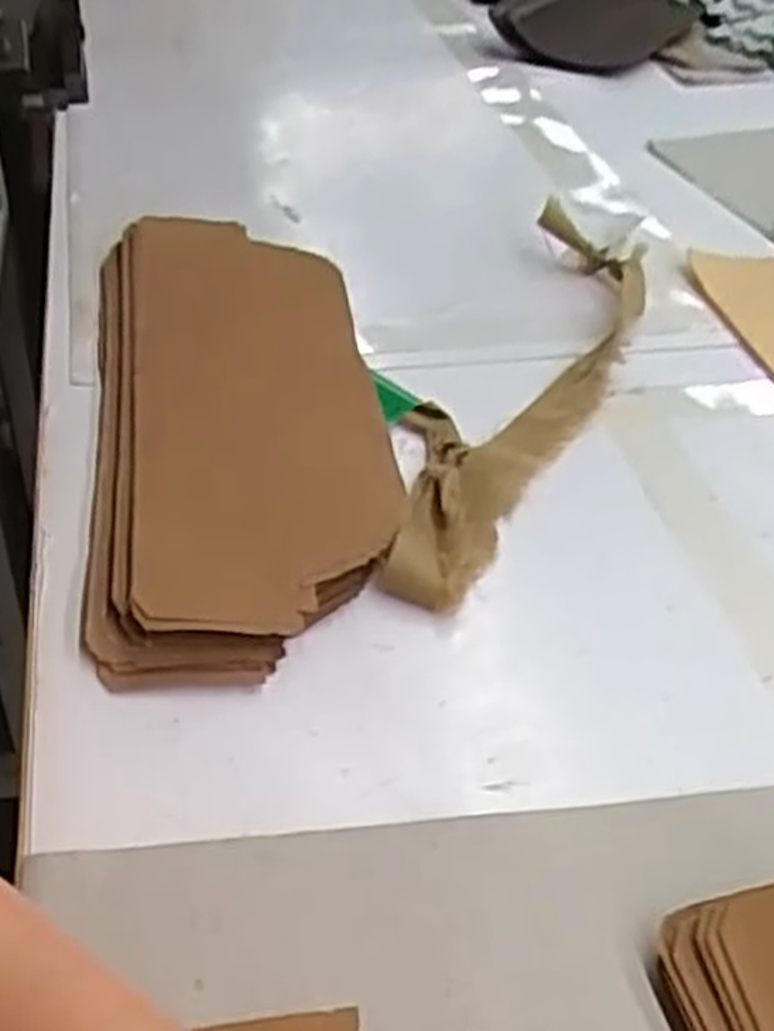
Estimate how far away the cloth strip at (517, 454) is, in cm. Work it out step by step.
Endpoints: (632, 235), (384, 592)
Real size ≈ 26.1 cm
Apparent size = √((632 - 384)² + (592 - 235)²) = 435 px
Focal length ≈ 1090 px
Distance from the camera = focal length × real size / apparent size = 1090 × 26.1 / 435 = 65.4 cm
